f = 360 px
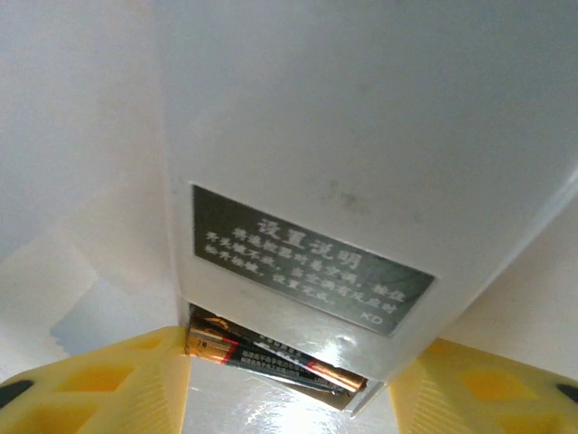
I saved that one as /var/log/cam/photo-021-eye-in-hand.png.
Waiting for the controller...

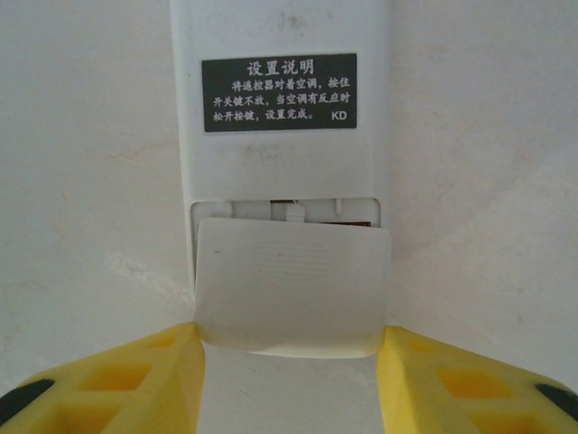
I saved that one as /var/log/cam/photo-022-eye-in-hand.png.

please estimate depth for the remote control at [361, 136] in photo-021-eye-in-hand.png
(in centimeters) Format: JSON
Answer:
{"value_cm": 4.0}
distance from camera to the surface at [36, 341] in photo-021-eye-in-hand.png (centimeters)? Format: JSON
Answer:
{"value_cm": 17.4}
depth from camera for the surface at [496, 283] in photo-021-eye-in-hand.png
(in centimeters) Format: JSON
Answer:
{"value_cm": 6.7}
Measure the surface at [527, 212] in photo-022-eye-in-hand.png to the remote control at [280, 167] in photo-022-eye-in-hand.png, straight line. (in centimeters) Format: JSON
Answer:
{"value_cm": 7.4}
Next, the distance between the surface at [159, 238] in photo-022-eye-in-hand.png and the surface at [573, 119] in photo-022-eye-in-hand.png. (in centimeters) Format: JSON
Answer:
{"value_cm": 12.5}
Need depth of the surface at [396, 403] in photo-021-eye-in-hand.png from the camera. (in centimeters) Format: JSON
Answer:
{"value_cm": 8.7}
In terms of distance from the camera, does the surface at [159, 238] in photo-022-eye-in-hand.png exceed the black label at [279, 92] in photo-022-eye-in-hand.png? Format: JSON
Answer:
{"value": true}
